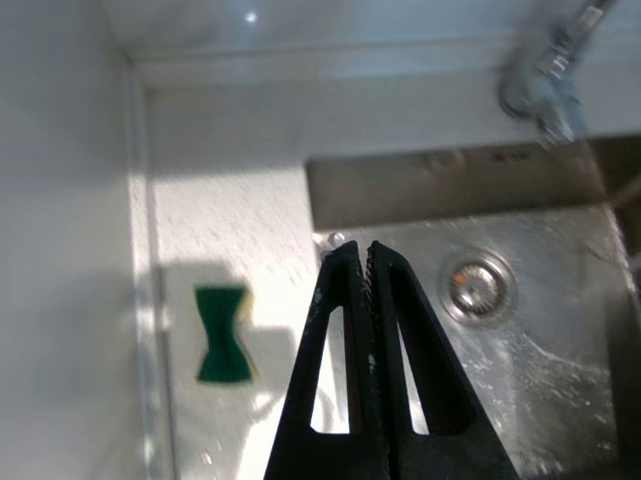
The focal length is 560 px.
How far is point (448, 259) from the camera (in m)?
0.812
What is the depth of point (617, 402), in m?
0.757
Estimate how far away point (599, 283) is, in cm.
80.4
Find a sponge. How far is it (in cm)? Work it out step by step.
Pixel: (221, 333)
Endpoints: (221, 285), (225, 383)
Size in the image = sqrt((225 - 221)^2 + (383 - 285)^2) = 98 px
Physical size: about 9.3 cm
Depth = focal length * physical size / size in the image = 560 * 9.3 / 98 = 53.1 cm
